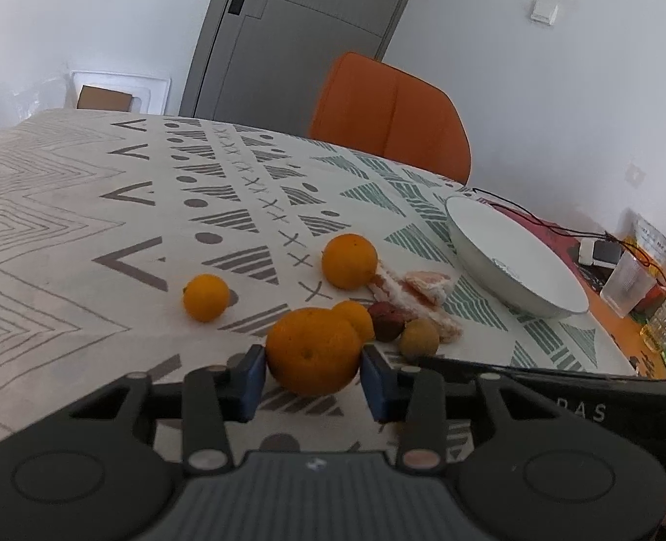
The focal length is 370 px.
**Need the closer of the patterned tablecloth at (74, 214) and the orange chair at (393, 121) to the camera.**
patterned tablecloth

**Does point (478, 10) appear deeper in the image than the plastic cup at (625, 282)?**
Yes

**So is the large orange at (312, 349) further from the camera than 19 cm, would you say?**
No

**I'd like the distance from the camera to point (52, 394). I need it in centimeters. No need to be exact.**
11

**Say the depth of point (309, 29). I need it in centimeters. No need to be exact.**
138

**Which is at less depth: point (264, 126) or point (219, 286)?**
point (219, 286)

